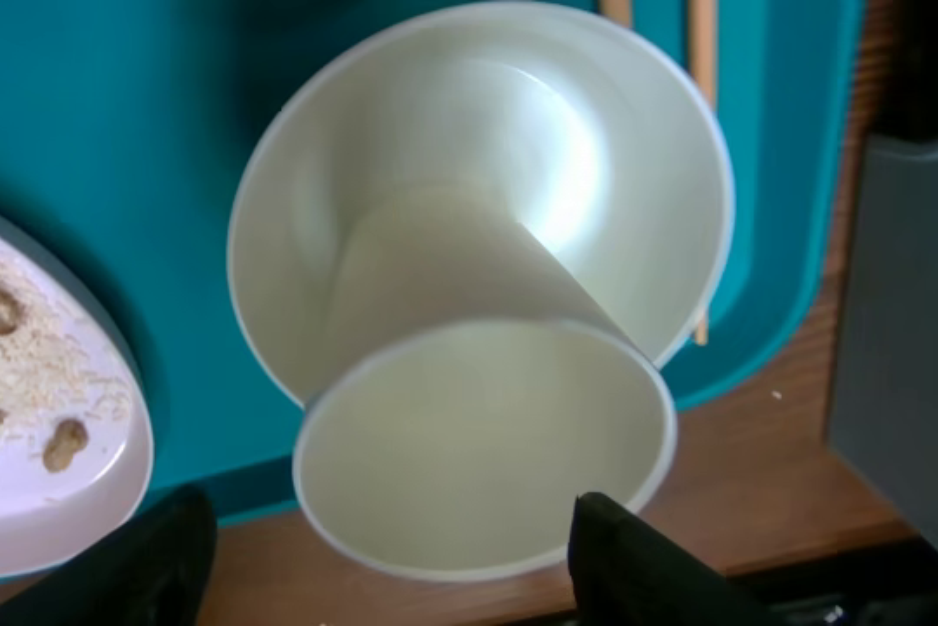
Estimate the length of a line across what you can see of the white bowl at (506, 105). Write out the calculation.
Physical span ≈ 10.8 cm
Edges: (233, 220), (730, 166)
Span in the image = √((730 − 233)² + (220 − 166)²) = 500 px
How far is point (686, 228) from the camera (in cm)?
13.9
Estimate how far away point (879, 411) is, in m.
0.210
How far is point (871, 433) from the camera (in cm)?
21.9
